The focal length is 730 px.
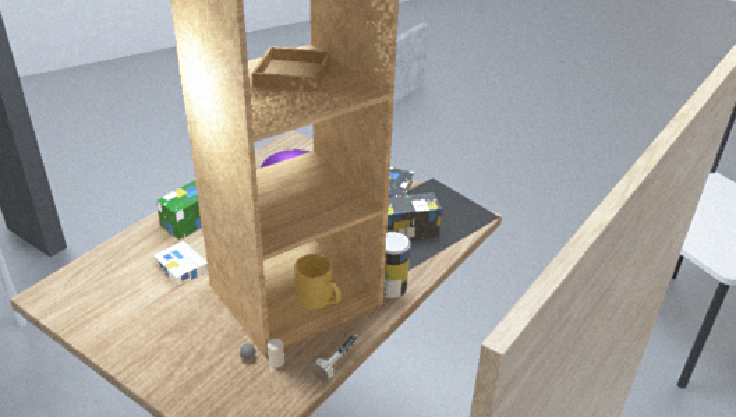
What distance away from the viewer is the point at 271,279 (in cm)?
146.6

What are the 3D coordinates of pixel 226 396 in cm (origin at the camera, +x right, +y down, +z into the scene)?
(-24.4, 32.4, 123.2)

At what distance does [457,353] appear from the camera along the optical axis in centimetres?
239.1

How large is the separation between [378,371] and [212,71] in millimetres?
1467

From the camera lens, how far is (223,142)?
112.5cm

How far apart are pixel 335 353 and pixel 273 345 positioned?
11.0cm

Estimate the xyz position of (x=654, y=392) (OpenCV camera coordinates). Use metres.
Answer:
(0.882, 0.569, 2.287)

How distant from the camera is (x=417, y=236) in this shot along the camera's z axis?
62.99 inches

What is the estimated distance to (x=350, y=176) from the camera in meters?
1.352

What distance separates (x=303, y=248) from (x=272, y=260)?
7.3cm

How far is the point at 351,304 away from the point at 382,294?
0.206 ft

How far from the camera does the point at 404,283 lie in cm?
143.4

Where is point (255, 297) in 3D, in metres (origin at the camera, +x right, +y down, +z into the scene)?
(-0.194, 0.154, 1.241)

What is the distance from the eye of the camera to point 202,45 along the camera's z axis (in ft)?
3.493

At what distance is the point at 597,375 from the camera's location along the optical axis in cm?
116.2

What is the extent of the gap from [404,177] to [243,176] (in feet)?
2.343

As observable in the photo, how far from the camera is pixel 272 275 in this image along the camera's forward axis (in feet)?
4.843
